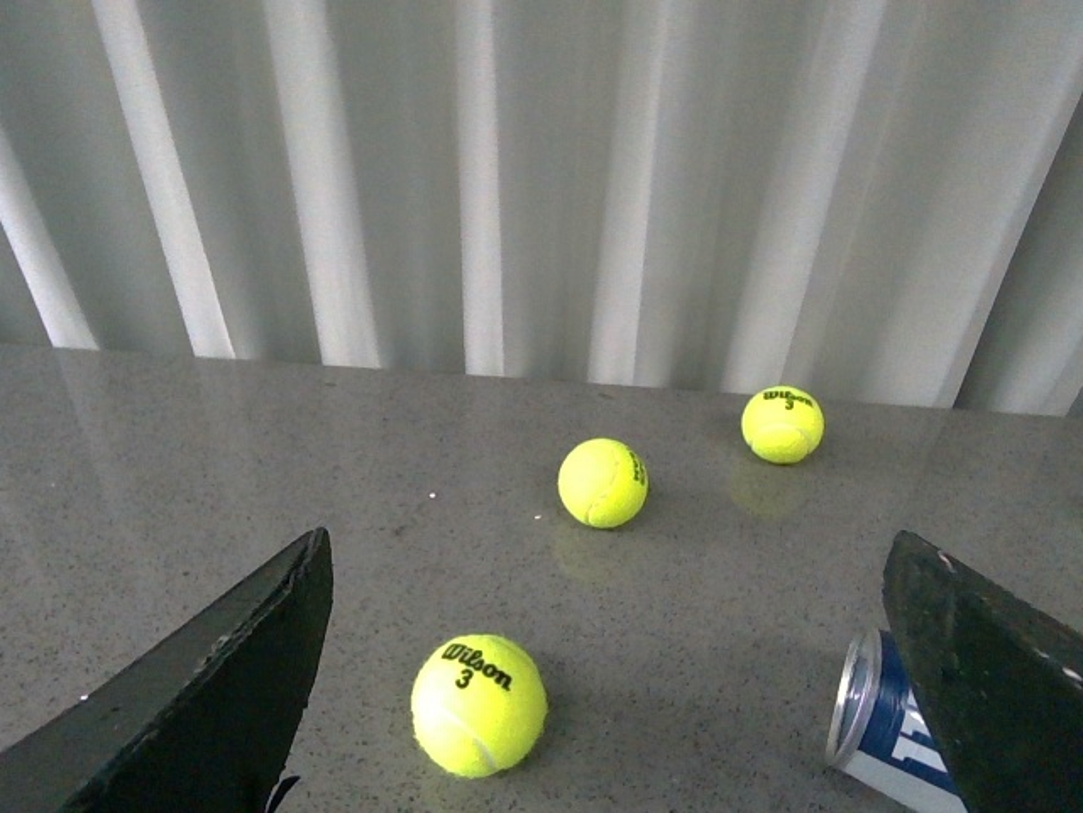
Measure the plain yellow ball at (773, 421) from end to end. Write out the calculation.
True span ≈ 6.8 cm
Opposite edges: (743, 411), (820, 437)
Span in the image = √((820 − 743)² + (437 − 411)²) = 81 px
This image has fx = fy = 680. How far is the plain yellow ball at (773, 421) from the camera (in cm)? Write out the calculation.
Distance from the camera = focal length × true span ÷ span in the image = 680 × 6.8 ÷ 81 = 57.1 cm
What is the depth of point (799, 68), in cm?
56.0
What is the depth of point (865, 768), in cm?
31.1
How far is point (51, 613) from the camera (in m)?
0.423
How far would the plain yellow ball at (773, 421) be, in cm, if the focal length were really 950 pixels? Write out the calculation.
Distance from the camera = focal length × true span ÷ span in the image = 950 × 6.8 ÷ 81 = 79.8 cm
